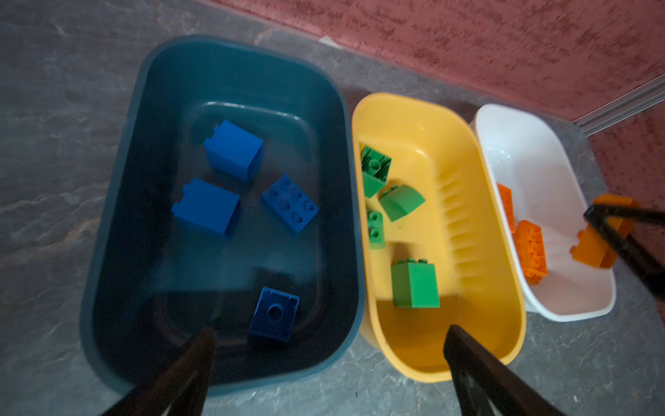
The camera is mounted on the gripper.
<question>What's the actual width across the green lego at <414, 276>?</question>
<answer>4.2 cm</answer>
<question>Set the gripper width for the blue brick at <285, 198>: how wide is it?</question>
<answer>3.3 cm</answer>
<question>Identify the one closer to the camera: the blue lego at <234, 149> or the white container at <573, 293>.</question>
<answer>the blue lego</answer>
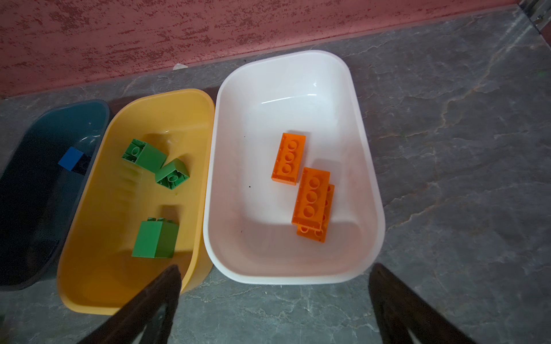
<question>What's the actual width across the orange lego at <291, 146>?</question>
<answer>3.1 cm</answer>
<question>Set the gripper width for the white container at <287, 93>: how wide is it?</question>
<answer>16.2 cm</answer>
